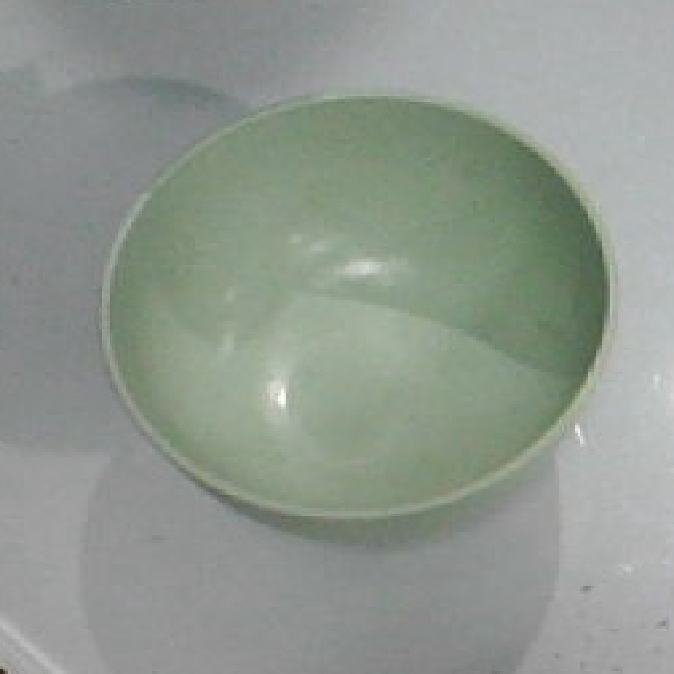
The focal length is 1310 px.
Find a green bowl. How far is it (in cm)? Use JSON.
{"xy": [354, 295], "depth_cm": 40.5}
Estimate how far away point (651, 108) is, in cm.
44.6
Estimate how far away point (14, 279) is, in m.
0.41
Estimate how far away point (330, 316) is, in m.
0.40
